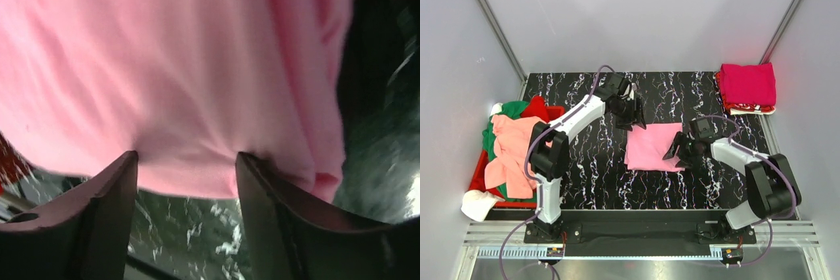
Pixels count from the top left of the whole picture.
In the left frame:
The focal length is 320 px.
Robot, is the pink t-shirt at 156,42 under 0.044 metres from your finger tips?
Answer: no
